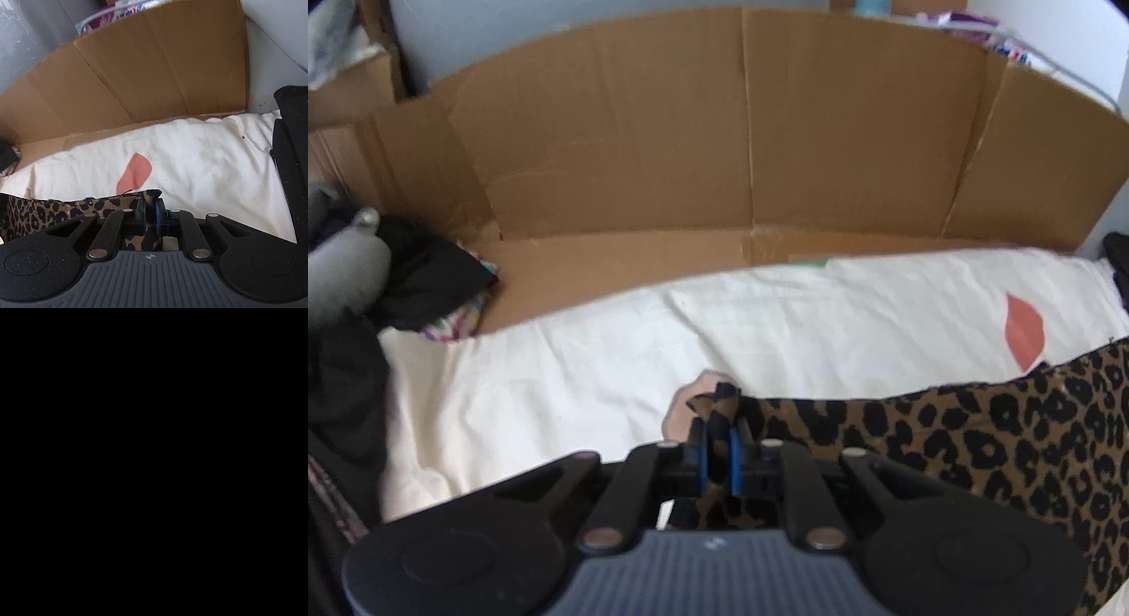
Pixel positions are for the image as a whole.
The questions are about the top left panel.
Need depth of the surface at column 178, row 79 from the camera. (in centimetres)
approximately 25.0 centimetres

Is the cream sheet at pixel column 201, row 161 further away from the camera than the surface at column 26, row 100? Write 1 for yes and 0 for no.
0

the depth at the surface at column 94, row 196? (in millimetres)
approximately 277 millimetres

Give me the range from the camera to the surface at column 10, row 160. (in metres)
approximately 0.489 metres

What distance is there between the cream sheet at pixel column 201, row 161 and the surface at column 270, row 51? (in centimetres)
approximately 21.4 centimetres

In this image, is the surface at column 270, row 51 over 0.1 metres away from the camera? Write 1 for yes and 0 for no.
1

